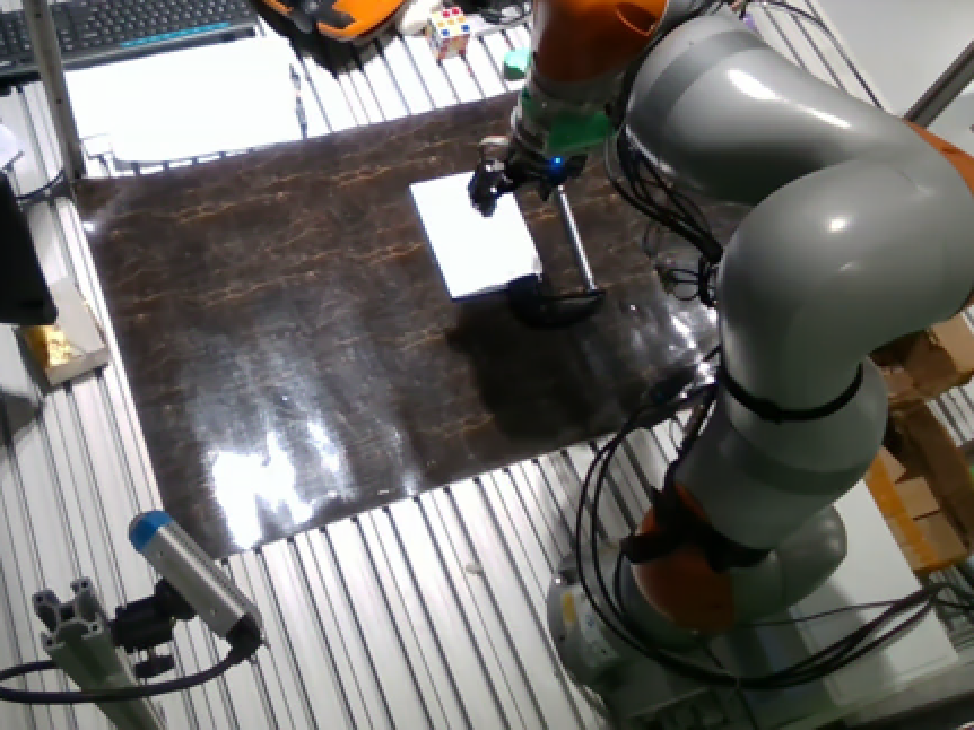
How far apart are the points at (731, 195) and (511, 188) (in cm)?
42.8
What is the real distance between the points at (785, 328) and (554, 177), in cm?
58.9
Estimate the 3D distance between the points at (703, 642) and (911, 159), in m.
0.496
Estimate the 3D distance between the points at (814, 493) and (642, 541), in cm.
17.5
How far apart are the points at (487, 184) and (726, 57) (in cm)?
43.5
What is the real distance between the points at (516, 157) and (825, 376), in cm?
54.7
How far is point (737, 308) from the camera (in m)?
0.747
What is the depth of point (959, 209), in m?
0.704
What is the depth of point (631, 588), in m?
0.993
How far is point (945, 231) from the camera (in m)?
0.697
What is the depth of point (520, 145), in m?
1.201
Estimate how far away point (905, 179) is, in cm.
71.7
